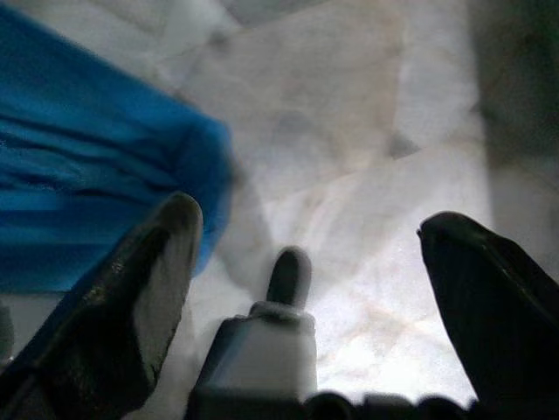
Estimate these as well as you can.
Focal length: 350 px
point (479, 297) depth (from camera) ... 7.5cm
closer to camera (point (479, 388) vs point (339, 129)) ... Point (479, 388)
point (438, 226) or point (544, 277) farther away ... Point (438, 226)
viewer distance to point (375, 211) ... 62.9cm
